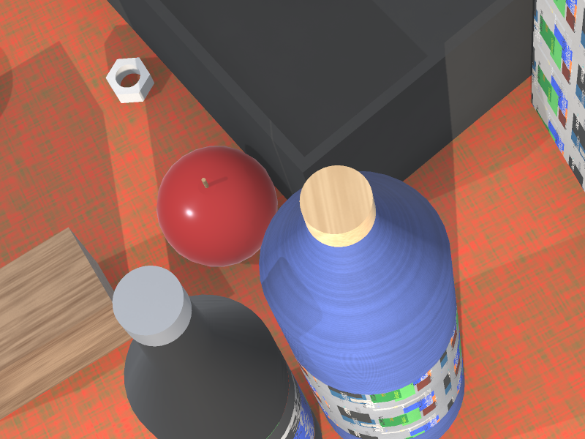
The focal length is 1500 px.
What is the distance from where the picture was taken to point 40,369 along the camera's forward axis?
2.937ft

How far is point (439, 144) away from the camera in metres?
0.940

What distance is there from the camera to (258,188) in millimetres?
896

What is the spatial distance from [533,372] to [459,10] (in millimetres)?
244

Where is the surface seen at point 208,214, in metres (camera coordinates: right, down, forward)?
(-0.049, -0.003, 0.885)

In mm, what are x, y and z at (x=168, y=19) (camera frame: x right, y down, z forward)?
(-72, -116, 870)

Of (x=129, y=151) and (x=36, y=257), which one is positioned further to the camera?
(x=129, y=151)

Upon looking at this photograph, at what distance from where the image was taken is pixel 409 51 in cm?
97.2

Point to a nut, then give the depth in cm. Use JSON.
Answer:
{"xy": [124, 70], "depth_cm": 99.1}

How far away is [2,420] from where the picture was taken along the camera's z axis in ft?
3.041

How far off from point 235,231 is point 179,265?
72 mm

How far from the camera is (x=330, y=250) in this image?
0.627 metres

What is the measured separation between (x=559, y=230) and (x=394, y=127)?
0.131 meters

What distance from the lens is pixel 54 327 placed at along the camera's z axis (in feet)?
2.856

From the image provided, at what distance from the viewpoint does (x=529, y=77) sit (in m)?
0.958

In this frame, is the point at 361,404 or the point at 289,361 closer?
the point at 361,404

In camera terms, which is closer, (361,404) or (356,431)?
(361,404)

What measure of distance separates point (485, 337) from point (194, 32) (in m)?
0.282
